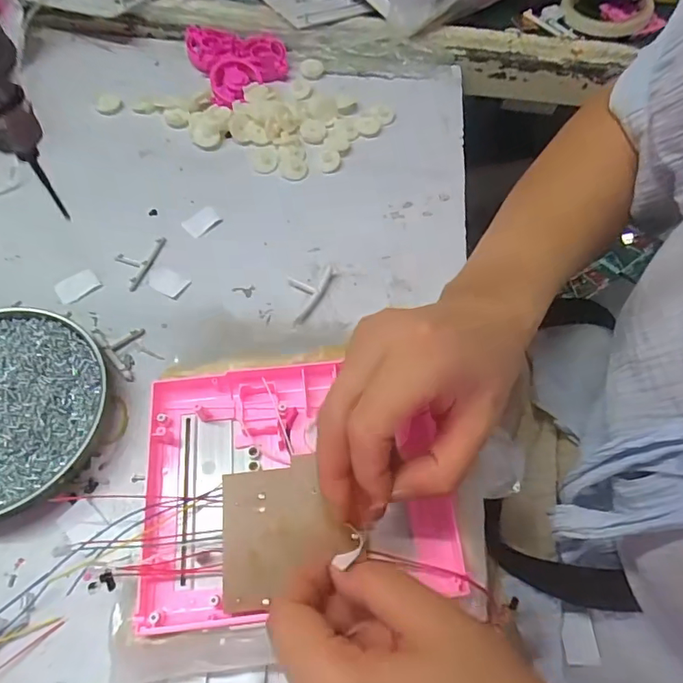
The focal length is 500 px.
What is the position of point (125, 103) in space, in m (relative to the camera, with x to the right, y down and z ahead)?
(-0.206, -0.227, 0.479)

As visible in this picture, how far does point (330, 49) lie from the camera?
1.649ft

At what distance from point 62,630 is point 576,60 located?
634 millimetres

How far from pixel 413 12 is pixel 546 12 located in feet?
0.58

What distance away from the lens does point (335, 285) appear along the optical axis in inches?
15.22

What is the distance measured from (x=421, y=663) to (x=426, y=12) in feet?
1.83

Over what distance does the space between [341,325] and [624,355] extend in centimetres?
18.1

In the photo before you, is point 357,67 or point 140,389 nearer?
point 140,389

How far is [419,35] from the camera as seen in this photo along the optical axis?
0.51 meters

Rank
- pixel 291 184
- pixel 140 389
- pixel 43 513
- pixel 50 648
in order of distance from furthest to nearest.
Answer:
pixel 291 184
pixel 140 389
pixel 43 513
pixel 50 648

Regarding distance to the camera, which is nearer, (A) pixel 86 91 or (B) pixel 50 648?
(B) pixel 50 648

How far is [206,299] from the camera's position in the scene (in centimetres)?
37.7

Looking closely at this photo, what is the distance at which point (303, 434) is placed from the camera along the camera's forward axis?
29.7 cm

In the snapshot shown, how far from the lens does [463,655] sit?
177 millimetres

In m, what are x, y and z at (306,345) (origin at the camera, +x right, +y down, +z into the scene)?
(-0.025, 0.003, 0.355)

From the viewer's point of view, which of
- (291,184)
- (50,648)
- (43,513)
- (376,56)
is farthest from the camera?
(376,56)

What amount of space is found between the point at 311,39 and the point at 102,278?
0.32 m

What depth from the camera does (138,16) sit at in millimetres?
508

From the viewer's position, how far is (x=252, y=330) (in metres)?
0.36

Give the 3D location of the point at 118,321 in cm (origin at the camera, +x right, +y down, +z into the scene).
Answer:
(-16.1, -1.5, 36.3)

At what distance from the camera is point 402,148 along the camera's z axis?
458 mm

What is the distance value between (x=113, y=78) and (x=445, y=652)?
545mm

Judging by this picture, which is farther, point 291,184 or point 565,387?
point 291,184
